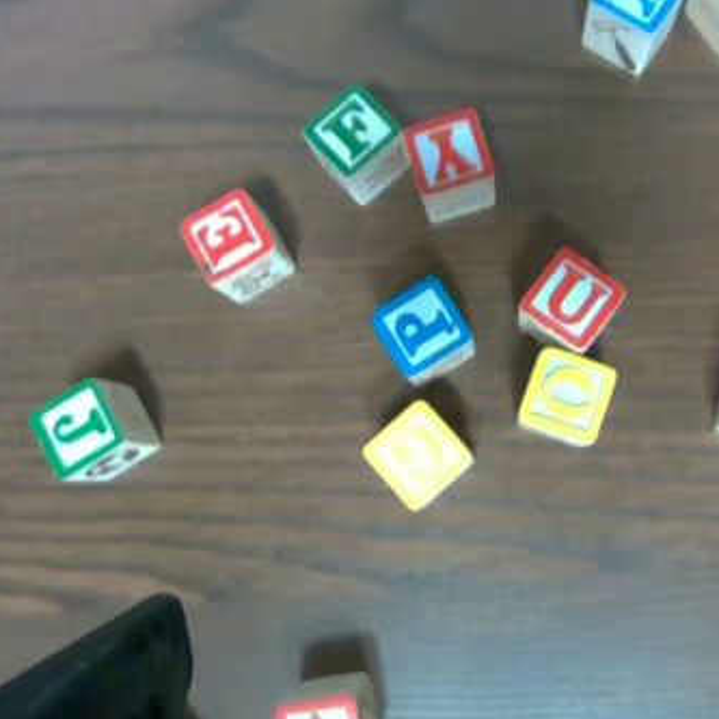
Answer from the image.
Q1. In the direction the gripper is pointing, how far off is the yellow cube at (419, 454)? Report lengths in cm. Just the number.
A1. 15.2

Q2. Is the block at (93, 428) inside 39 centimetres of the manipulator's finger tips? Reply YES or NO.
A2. YES

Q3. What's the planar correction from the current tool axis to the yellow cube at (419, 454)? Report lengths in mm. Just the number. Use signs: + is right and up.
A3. -16, -65

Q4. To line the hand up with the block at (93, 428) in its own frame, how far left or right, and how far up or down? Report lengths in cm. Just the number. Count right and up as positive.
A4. -14.2, -6.0

